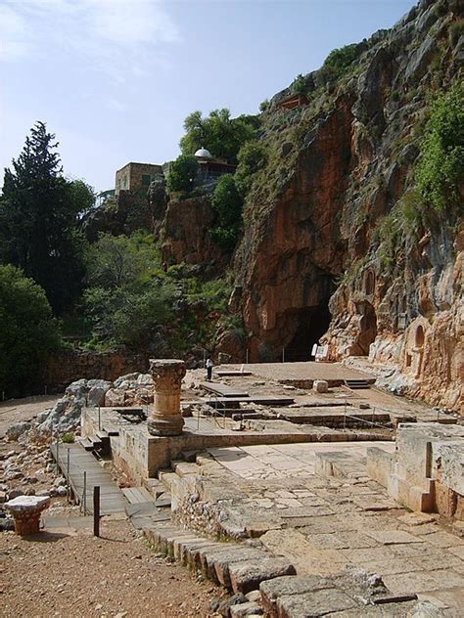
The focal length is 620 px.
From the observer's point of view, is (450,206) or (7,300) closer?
(450,206)

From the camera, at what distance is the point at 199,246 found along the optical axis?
4281 centimetres

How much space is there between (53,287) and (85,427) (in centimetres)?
2335

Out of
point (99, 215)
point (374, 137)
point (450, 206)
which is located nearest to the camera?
point (450, 206)

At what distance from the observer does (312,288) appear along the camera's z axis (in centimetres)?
3634

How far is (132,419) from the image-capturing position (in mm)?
15828

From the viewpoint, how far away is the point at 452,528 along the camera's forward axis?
6730 mm

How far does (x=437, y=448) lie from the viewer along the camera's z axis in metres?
7.20

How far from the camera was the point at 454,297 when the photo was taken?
19.8 meters

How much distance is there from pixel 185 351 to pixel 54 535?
27.4 metres

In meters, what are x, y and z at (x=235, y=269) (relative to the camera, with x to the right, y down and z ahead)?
(0.22, -2.52, 39.44)

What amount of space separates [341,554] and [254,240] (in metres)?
31.8

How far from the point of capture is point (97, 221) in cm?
4816

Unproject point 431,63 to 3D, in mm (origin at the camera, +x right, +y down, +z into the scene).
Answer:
(8795, -10869, 27344)

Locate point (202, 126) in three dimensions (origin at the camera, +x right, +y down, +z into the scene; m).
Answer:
(-2.49, -15.25, 51.75)

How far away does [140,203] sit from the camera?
49094 millimetres

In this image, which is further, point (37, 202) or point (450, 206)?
point (37, 202)

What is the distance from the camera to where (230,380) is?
22938 millimetres

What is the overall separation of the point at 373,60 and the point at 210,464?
88.8ft

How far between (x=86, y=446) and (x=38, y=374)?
1819 centimetres

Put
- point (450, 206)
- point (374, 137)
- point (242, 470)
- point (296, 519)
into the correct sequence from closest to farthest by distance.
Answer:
point (296, 519), point (242, 470), point (450, 206), point (374, 137)

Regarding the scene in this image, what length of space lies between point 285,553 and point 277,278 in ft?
102

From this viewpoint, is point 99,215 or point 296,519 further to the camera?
point 99,215
